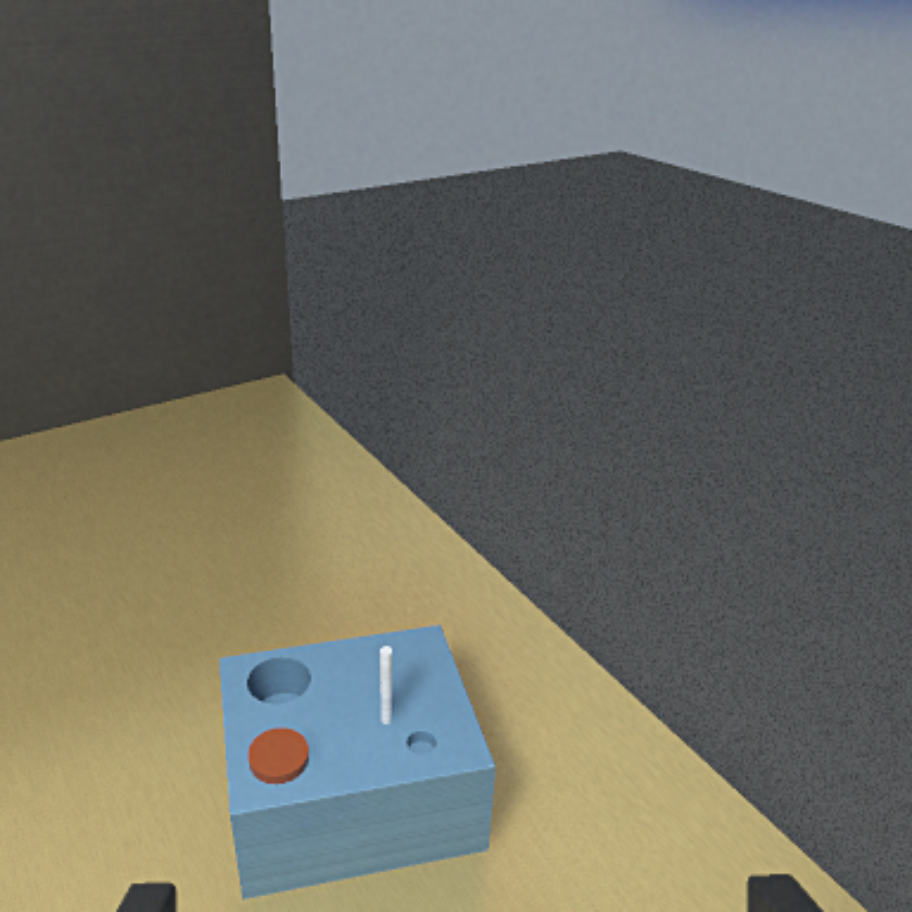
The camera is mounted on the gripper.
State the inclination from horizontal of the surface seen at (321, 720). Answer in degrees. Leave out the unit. 0
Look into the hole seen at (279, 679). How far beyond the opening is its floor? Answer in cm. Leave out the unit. 3
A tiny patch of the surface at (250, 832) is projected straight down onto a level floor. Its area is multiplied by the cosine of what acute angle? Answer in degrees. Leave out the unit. 90
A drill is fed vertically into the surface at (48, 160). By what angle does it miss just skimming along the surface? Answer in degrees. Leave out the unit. 0
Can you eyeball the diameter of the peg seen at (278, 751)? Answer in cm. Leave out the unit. 3
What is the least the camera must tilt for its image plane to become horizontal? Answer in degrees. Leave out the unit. 59
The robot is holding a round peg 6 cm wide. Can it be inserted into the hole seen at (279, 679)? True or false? False.
